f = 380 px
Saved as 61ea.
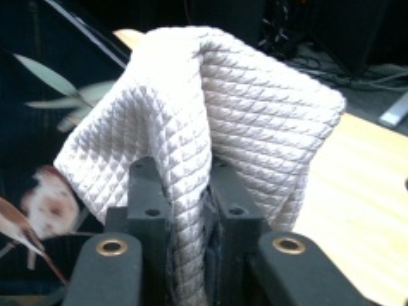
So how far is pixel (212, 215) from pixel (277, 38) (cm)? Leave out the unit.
204.7

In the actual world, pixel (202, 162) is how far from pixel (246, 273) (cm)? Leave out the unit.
2.7

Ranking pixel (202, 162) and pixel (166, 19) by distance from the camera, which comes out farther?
pixel (166, 19)

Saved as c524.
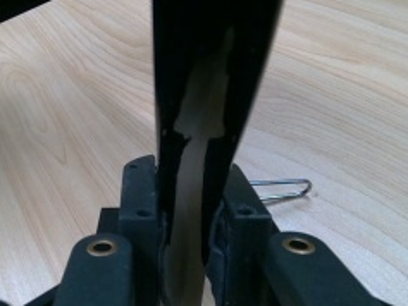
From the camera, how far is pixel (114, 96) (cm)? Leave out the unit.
31.9

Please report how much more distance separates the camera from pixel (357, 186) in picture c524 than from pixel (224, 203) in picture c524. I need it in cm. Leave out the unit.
14.5

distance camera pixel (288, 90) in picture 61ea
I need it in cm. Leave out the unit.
9.8

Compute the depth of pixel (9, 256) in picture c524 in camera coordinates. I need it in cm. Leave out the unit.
21.5

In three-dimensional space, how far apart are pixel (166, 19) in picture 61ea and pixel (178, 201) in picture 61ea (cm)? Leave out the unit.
163.9

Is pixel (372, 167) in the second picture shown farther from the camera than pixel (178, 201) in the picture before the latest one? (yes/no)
Yes.

